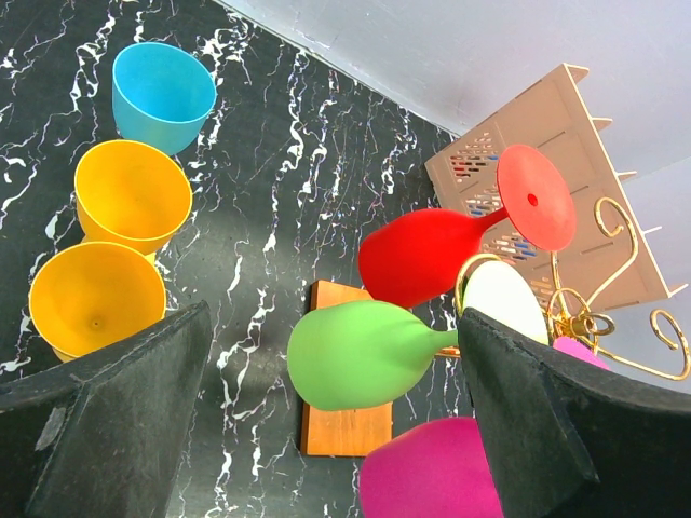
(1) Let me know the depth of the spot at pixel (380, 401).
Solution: 29.1 cm
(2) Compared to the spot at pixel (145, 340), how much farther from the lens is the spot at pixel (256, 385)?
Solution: 38.3 cm
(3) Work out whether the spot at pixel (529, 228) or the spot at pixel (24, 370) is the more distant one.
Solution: the spot at pixel (24, 370)
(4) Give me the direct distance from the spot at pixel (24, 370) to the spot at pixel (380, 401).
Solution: 32.9 cm
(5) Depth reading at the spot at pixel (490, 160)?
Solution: 65.7 cm
